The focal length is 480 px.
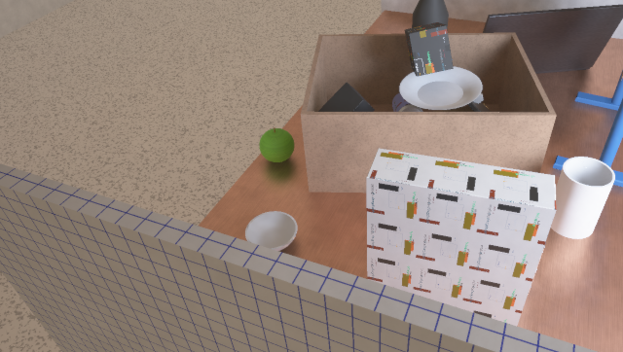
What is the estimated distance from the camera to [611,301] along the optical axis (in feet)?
2.185

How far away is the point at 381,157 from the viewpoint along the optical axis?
20.94 inches

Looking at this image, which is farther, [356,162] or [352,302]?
[356,162]

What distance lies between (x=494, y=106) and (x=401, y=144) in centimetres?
37.5

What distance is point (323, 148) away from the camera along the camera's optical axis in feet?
2.690

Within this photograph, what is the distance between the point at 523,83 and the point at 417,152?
25.9 cm

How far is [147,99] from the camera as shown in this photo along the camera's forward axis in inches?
108.86

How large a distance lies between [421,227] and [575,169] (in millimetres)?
381

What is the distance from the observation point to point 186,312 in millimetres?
406

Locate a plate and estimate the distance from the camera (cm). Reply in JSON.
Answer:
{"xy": [441, 88], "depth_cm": 89.5}

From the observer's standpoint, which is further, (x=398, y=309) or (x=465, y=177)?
(x=465, y=177)

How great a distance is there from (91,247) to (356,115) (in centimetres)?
46.7

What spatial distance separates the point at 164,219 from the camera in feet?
1.181

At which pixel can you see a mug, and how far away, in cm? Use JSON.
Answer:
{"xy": [580, 197], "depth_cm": 70.3}

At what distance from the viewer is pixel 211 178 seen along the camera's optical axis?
2.198 metres

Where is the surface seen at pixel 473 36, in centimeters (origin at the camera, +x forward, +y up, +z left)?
(95.7, 28.3, -32.9)

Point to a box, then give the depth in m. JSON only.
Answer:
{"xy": [428, 49], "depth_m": 0.837}

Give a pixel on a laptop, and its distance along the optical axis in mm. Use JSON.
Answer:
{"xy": [561, 34], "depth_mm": 1035}

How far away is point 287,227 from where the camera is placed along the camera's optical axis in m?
0.815

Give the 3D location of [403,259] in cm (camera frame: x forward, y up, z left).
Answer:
(57.3, -9.9, -10.9)
